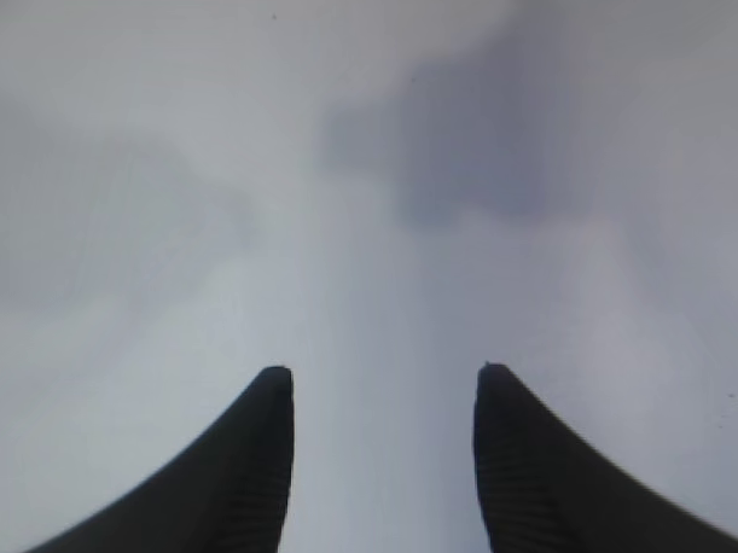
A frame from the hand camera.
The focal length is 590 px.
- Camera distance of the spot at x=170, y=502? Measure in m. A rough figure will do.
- 0.07 meters.
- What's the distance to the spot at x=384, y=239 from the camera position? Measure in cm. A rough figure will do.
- I'd say 24 centimeters.
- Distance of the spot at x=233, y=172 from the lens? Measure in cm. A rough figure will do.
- Roughly 23 centimeters from the viewpoint.
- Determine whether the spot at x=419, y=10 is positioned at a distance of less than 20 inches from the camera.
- Yes
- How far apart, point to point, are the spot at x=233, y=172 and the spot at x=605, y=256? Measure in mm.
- Roughly 154 millimeters in a straight line.
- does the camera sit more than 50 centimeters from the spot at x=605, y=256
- No
